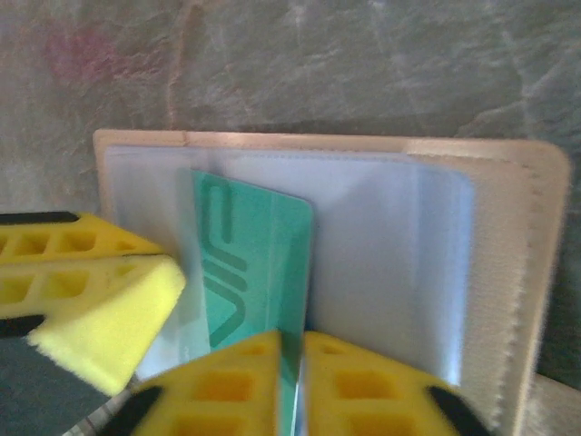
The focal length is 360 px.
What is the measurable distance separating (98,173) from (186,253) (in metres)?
0.08

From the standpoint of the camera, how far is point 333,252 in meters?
0.08

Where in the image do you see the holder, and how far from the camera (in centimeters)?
[399, 263], 7.2 centimeters

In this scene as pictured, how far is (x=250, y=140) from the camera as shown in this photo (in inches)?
3.97

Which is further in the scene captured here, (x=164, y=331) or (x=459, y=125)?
(x=164, y=331)

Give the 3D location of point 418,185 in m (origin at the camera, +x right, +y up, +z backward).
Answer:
(0.024, 0.006, -0.068)

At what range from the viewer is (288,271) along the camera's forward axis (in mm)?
89

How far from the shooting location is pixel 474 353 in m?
0.07

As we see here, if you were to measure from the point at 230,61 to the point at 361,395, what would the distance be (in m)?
0.09

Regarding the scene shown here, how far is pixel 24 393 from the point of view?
0.291 ft

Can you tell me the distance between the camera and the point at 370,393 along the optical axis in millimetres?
72

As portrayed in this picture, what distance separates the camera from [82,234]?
0.11m

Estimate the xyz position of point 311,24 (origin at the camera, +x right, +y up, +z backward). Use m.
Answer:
(0.004, 0.045, -0.084)

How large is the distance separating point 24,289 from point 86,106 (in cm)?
10.7

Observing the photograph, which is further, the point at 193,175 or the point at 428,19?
the point at 193,175

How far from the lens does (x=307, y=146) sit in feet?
0.29

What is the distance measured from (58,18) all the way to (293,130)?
0.534 ft
